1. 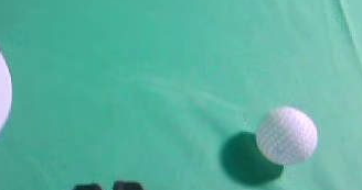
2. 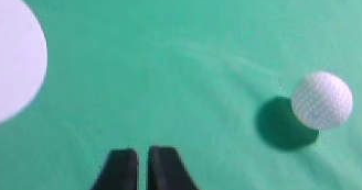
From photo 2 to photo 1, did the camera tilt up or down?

Up.

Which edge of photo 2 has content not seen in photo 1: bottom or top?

Bottom.

